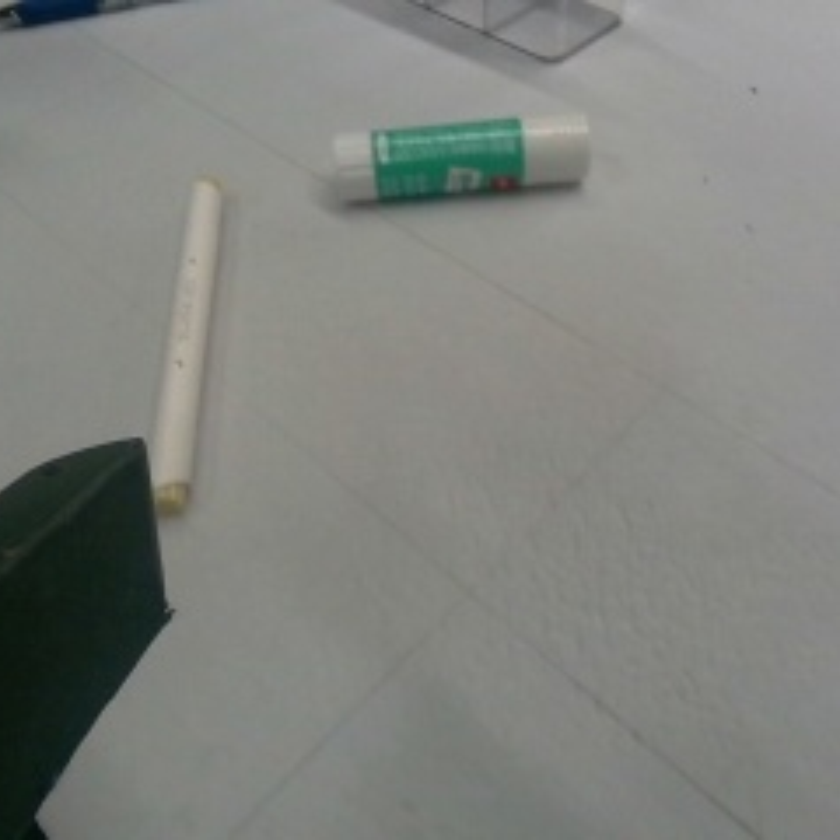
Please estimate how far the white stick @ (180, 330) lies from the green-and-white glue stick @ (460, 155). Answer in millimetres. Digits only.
120

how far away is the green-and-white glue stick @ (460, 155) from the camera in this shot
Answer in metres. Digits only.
0.283

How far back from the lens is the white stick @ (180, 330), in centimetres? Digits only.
24.7

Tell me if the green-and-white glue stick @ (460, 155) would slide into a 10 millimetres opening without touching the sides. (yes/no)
no

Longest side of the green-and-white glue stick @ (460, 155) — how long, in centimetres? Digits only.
10.0

